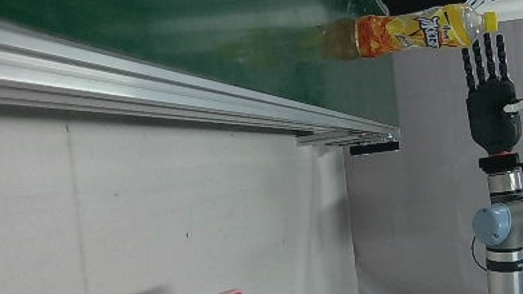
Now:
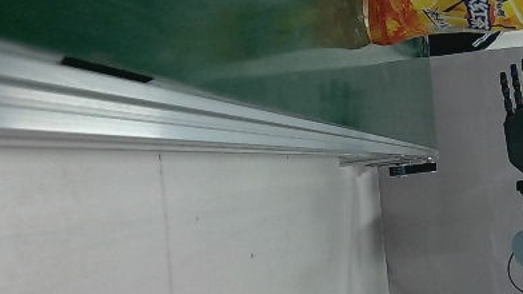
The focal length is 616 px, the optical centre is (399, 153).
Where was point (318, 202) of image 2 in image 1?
[270, 181]
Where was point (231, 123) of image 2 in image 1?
[54, 61]
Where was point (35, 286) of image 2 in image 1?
out of view
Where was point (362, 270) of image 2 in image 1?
[323, 252]
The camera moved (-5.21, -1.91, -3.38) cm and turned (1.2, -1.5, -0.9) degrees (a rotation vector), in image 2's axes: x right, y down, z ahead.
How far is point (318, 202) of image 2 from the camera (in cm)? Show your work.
In image 1: (270, 181)
Lens distortion: small
With the camera's turn undone = (270, 181) rotated by (-1.2, 1.5, 0.9) degrees = (286, 192)
Disparity in x = 286 - 318 = -32 px
Pixels from centre = 286 - 399 = -113 px
Depth = (focal length × move right - pixels from centre × move ahead) / disparity = (616 × (-5.21) - (-113) × (-3.38)) / (-32) = (-3209.36 - 381.94) / (-32) = -3591.3 / (-32) = 112.2 cm
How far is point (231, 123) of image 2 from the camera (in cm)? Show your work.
In image 1: (54, 61)
Lens distortion: small
With the camera's turn undone = (54, 61) rotated by (-1.2, 1.5, 0.9) degrees = (77, 70)
Disparity in x = 77 - 231 = -154 px
Pixels from centre = 77 - 399 = -322 px
Depth = (focal length × move right - pixels from centre × move ahead) / disparity = (616 × (-5.21) - (-322) × (-3.38)) / (-154) = (-3209.36 - 1088.36) / (-154) = -4297.72 / (-154) = 27.9 cm
